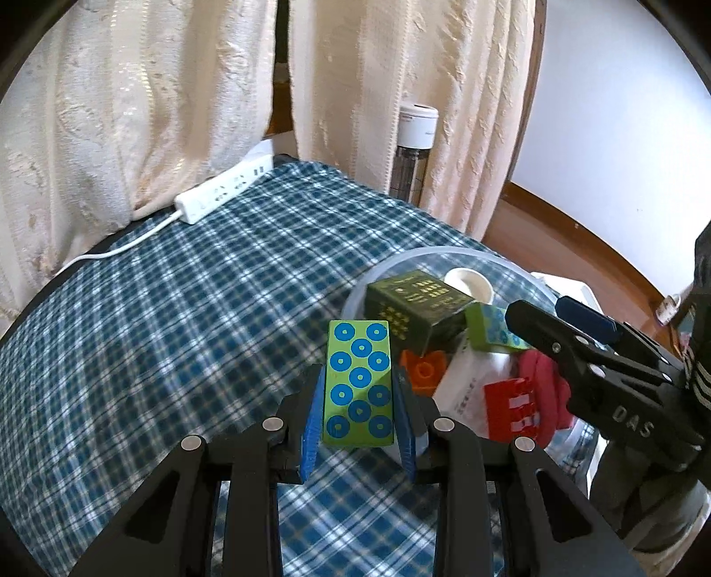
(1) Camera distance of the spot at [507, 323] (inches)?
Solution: 5.3 inches
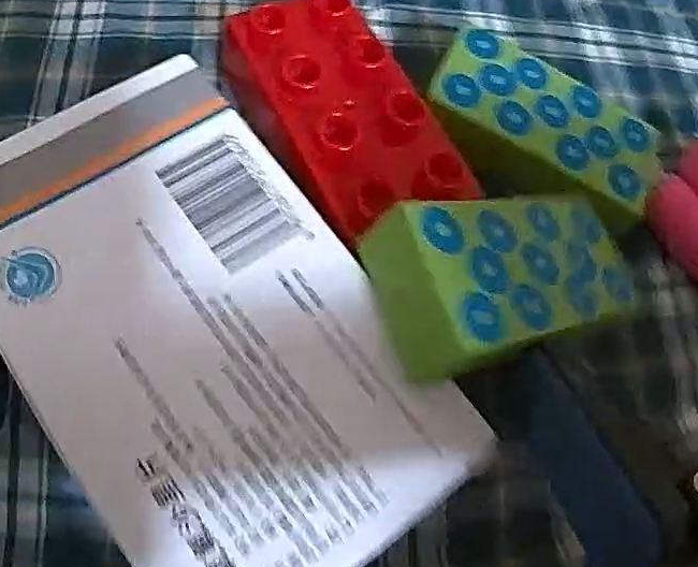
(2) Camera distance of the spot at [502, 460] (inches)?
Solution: 5.2 inches
